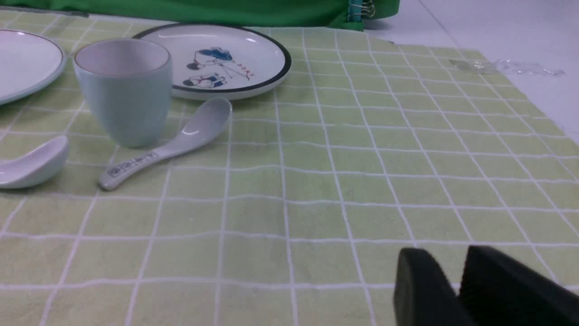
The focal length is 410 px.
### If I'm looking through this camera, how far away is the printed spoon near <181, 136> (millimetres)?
368 millimetres

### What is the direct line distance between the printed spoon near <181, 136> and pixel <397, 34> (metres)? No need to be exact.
0.43 metres

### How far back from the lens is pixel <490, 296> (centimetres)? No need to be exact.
11 centimetres

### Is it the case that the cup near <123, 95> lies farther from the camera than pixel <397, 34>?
no

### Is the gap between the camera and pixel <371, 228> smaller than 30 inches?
yes

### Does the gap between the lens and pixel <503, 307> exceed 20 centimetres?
no

